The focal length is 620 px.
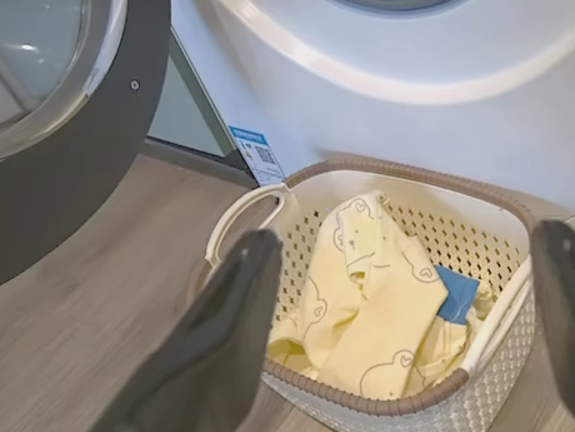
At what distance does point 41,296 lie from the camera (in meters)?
0.964

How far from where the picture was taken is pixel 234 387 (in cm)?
8.4

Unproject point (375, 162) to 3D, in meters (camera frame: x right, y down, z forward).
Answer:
(0.090, -0.055, 0.626)

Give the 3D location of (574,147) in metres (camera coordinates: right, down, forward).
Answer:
(0.219, -0.052, 0.435)

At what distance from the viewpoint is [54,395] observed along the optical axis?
2.625 feet

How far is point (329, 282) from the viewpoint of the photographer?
22.73 inches

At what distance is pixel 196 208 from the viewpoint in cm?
97.9

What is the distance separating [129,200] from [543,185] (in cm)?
74.6

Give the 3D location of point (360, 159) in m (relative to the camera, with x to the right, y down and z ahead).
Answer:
(0.077, -0.059, 0.640)

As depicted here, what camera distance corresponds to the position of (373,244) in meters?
0.544

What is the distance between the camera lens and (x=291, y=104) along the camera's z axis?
65.5 centimetres

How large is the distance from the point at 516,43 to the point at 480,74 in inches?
1.97

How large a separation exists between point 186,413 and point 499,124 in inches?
17.63

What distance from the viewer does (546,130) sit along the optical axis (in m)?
0.442

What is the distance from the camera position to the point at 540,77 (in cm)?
41.0
